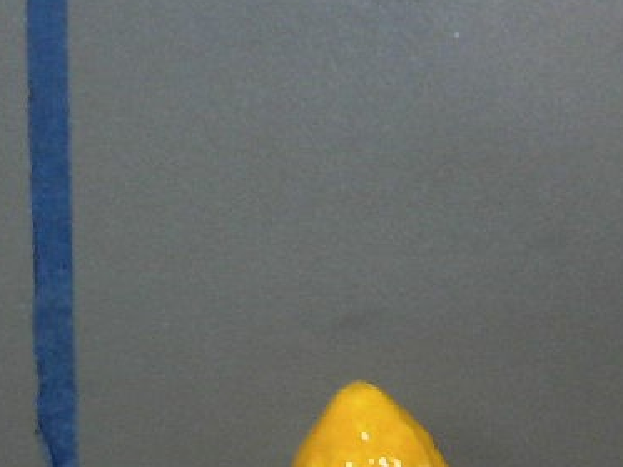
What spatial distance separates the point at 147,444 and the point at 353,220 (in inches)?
2.85

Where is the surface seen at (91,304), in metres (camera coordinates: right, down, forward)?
(-0.053, 0.017, 0.183)

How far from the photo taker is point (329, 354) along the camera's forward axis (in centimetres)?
18.1

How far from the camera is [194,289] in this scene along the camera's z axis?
183 millimetres

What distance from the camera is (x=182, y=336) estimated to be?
18.2cm

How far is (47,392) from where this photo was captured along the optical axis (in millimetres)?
181

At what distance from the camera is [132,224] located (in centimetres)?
18.4

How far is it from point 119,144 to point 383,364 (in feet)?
0.27

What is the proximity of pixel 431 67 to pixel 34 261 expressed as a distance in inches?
4.14

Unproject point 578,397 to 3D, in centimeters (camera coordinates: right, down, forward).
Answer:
(6.2, 3.8, 18.0)

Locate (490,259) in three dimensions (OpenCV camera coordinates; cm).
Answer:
(4.2, 0.6, 18.2)

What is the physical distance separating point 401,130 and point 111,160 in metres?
0.07

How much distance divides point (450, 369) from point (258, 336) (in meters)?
0.05

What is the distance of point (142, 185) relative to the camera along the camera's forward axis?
7.26 inches

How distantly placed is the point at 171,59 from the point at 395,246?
0.07m

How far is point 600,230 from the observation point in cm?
18.3

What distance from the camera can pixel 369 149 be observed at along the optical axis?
18.4 centimetres

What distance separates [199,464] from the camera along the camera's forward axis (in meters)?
0.18
